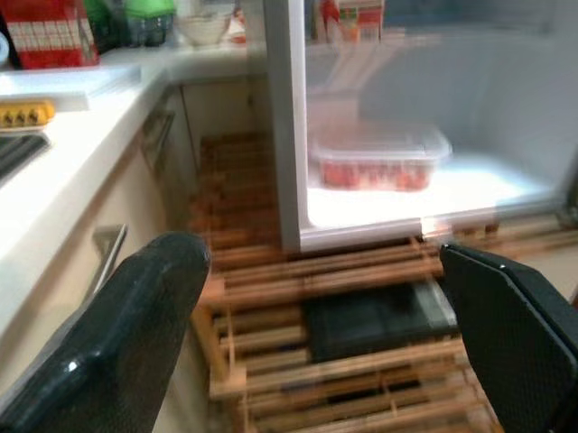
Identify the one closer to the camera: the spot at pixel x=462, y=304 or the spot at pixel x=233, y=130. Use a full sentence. In the depth comparison of the spot at pixel x=462, y=304 and the spot at pixel x=233, y=130, the closer one is the spot at pixel x=462, y=304.
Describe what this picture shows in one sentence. Two dark gripper fingers are in front of a blurry kitchen scene with a white counter on the left, a clear container with red contents on a white surface, and wooden slats below.
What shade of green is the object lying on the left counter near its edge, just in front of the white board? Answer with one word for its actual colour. Yellow
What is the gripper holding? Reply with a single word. Nothing
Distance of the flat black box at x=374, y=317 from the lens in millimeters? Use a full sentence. From the lens, the flat black box at x=374, y=317 is about 540 mm away.
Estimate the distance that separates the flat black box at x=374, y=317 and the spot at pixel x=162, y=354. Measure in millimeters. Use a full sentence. A straight line from the flat black box at x=374, y=317 to the spot at pixel x=162, y=354 would be 503 mm long.
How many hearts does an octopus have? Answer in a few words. Three hearts
